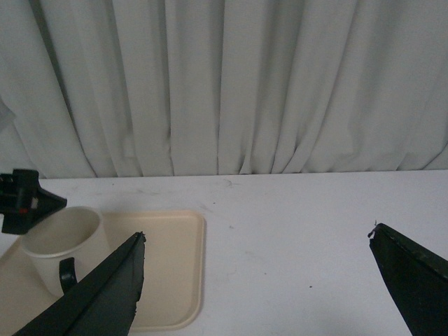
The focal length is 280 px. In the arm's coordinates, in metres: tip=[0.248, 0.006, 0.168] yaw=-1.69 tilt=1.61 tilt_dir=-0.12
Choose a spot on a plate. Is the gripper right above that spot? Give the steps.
Plate: pixel (176, 266)
Where the gripper would land: below the picture
Gap right in the picture ≈ -0.084 m
Gap up in the picture ≈ 0.221 m
Picture right, in the arm's axes = (cos(yaw), sin(yaw)) = (cos(-1.69), sin(-1.69)) = (-0.119, -0.993)
Picture up, in the arm's axes = (-sin(yaw), cos(yaw)) = (0.993, -0.119)
Move = gap right * picture right + gap up * picture up = -0.084 * (-0.119, -0.993) + 0.221 * (0.993, -0.119) = (0.229, 0.057) m
Target = tip + move = (0.248, 0.006) + (0.229, 0.057) = (0.477, 0.063) m
Distance to move = sqrt(0.229^2 + 0.057^2) = 0.236 m
Lined up (within 0.02 m)? 0.236 >= 0.02, so no
